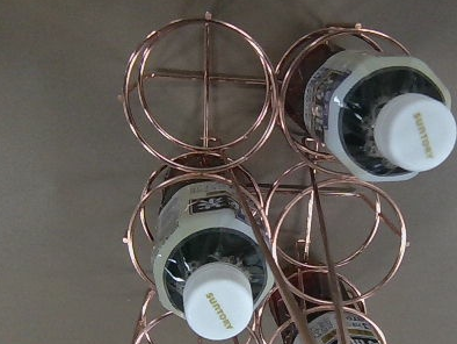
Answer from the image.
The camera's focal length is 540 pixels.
[INFO] width of the cap at (x=414, y=131) in scene: 3.7 centimeters
[INFO] the cap at (x=414, y=131) distance from lens: 23.8 centimeters
